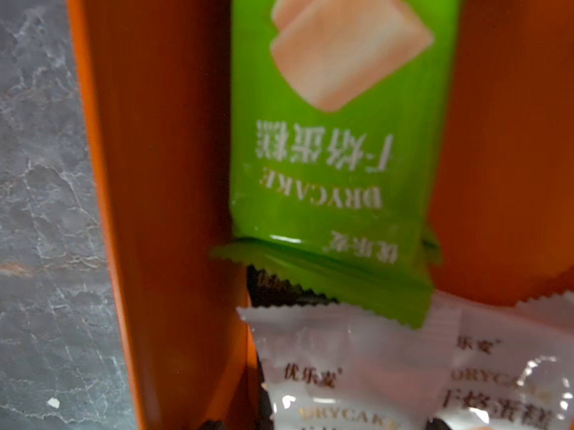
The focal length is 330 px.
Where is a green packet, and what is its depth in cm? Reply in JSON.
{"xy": [342, 30], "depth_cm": 6.0}
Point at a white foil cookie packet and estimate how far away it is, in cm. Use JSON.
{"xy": [355, 372], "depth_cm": 8.9}
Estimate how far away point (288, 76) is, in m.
0.07
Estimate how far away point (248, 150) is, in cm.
7.3
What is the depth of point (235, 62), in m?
0.07
